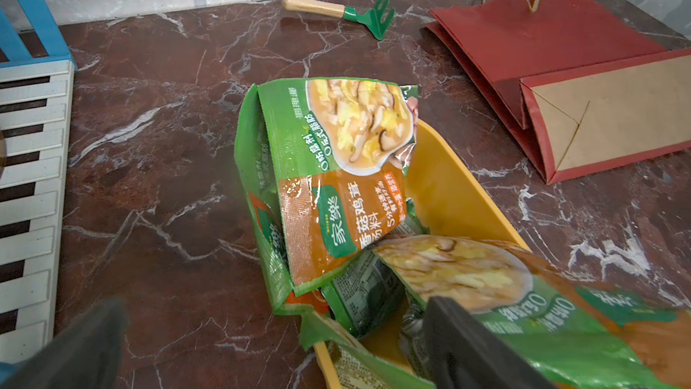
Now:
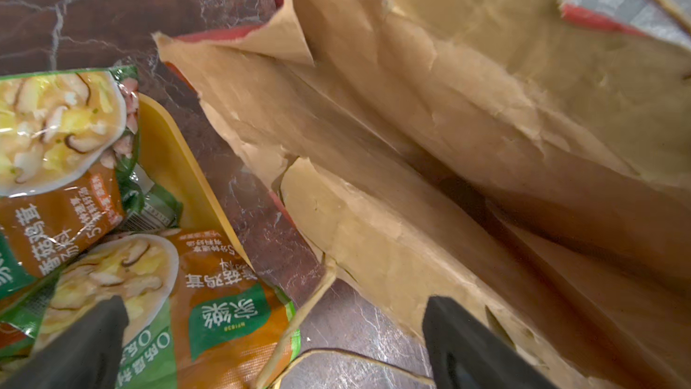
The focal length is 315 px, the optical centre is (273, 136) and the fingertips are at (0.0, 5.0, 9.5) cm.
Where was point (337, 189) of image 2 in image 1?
out of view
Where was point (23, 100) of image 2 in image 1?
[361, 96]
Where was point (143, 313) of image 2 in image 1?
[513, 282]
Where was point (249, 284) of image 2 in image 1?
[611, 286]
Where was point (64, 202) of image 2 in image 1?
[371, 188]
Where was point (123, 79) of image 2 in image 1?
[409, 97]
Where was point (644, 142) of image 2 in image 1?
out of view
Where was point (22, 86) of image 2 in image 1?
[359, 86]
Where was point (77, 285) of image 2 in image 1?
[408, 256]
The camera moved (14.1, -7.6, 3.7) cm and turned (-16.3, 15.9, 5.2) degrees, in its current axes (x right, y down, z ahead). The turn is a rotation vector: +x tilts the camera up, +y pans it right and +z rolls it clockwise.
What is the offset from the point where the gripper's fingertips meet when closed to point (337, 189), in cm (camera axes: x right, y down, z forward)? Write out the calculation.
Match in image 1: out of view, so can't triangulate
Depth ≈ 12.7 cm
Right of the camera = (x − centre x) × depth / focal length = (337 − 273) × 12.7 / 315 = 2.6 cm
Down from the camera = (y − centre y) × depth / focal length = (189 − 136) × 12.7 / 315 = 2.1 cm
From the fingertips = (right, down, depth) − fingertips = (2.6, 2.1, 12.7) − (0.0, 5.0, 9.5) = (2.6, -2.9, 3.2) cm
Would the fingertips close on that exact spot? no
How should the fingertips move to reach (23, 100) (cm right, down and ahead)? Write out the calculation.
Match in image 1: (361, 96)
Lens distortion: small
With the camera's turn undone = (361, 96) rotated by (16.3, -15.9, -5.2) degrees = (266, -3)
Parallax in x = 266 − 23 = 243 px
Pixels from centre = 266 − 273 = -7 px
Depth = (focal length × move right − pixels from centre × move ahead) / parallax = (315 × 14.1 − (-7) × 3.7) / 243 = (4441.5 − (-25.9)) / 243 = 4467.4 / 243 = 18.4 cm
Right of the camera ≈ -14.6 cm
Down from the camera ≈ -1.9 cm
From the fingertips = (right, down, depth) − fingertips = (-14.6, -1.9, 18.4) − (0.0, 5.0, 9.5) = (-14.6, -6.9, 8.9) cm
Would the fingertips close on that exact spot? no
